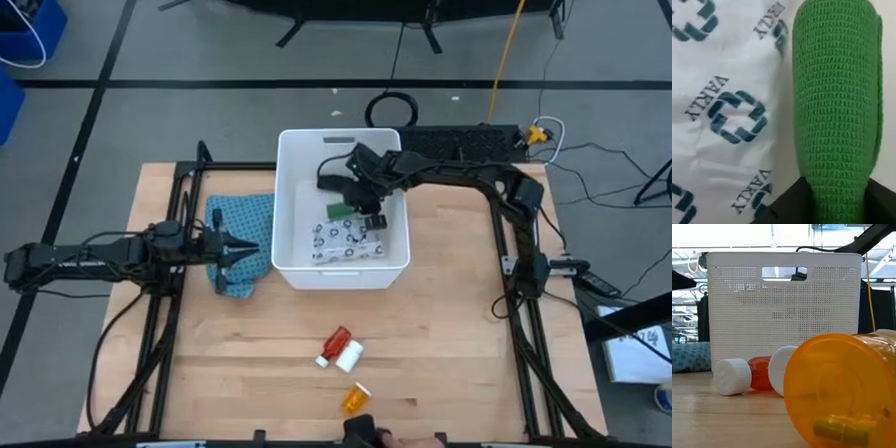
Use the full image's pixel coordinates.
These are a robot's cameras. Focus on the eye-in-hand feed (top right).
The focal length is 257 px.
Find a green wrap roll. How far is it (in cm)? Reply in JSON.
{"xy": [838, 118], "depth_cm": 9.0}
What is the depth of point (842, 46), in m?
0.093
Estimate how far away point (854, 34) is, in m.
0.094
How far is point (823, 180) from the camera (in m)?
0.088
